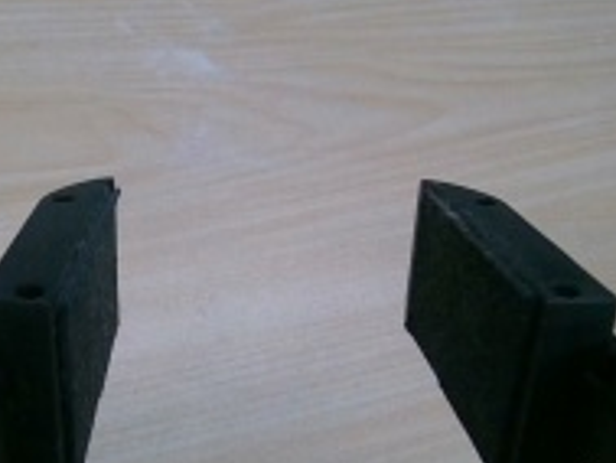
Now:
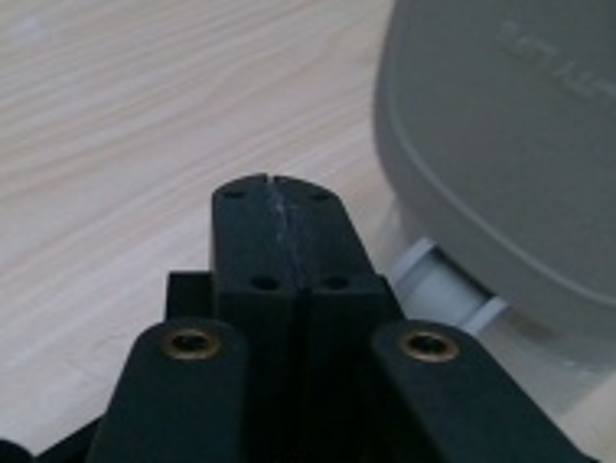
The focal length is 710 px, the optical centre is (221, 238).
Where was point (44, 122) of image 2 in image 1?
[479, 30]
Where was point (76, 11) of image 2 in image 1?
out of view
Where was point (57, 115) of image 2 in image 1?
[490, 29]
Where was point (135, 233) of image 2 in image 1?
[571, 147]
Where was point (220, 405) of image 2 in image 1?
on the gripper
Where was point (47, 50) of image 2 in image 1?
out of view
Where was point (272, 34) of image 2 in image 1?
out of view
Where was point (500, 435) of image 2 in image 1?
on the gripper
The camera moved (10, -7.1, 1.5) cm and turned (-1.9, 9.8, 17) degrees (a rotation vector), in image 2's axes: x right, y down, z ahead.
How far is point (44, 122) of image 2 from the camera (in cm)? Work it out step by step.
Same point in image 1: (479, 30)
Lens distortion: small
Corrected for the turn = (479, 30) rotated by (1.9, -9.8, -17) degrees = (280, -34)
Shift in x = 280 - 44 = 236 px
Pixels from centre = 280 - 221 = 59 px
Depth = (focal length · move right - pixels from centre · move ahead) / shift = (710 · 10 - 59 · 1.5) / 236 = (7100 - 88.5) / 236 = 7011.5 / 236 = 29.7 cm
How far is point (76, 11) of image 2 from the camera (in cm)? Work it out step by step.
Same point in image 1: out of view, so can't triangulate
Depth by eye ≈ 34.7 cm
